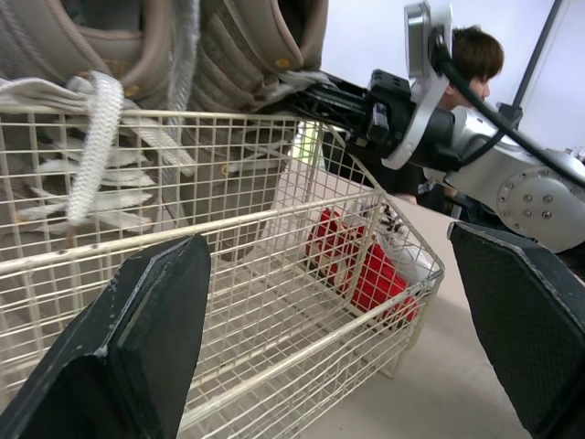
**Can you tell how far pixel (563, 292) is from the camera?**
~6.2cm

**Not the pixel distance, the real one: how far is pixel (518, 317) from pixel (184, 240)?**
~7.2cm

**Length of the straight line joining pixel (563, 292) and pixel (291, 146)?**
~24.1cm

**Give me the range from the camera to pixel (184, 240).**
~8.5cm

